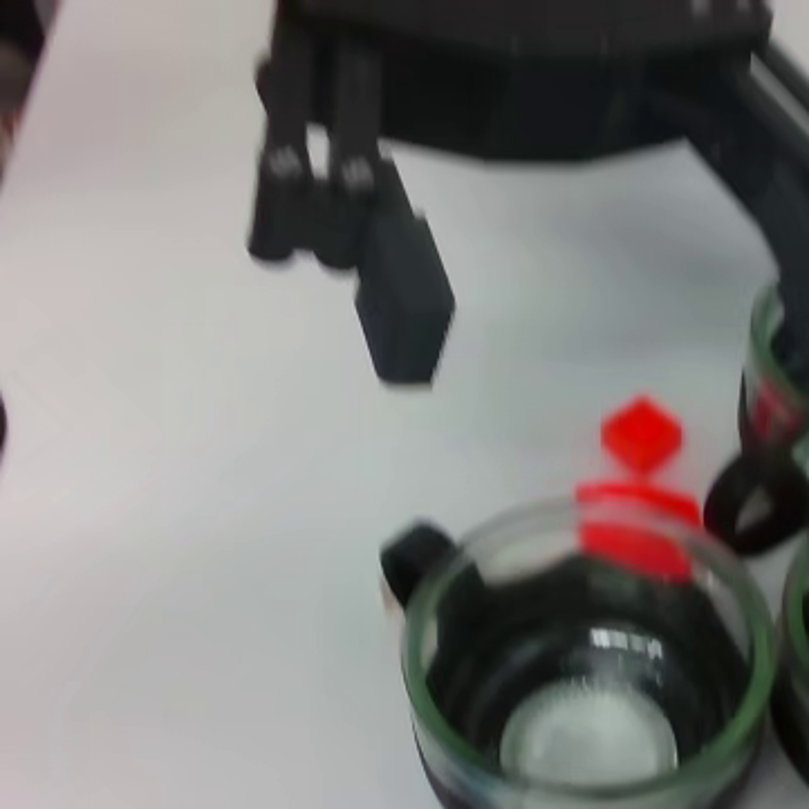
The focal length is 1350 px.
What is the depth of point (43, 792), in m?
0.308
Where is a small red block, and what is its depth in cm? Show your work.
Position in the image: (639, 435)
Opposite edges: (619, 413), (666, 460)
Apparent size = sqrt((666 - 619)^2 + (460 - 413)^2) = 66 px
True size ≈ 1.8 cm
Depth = focal length * true size / apparent size = 1350 * 1.8 / 66 = 36.8 cm
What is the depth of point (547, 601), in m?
0.313
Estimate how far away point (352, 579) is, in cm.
34.5
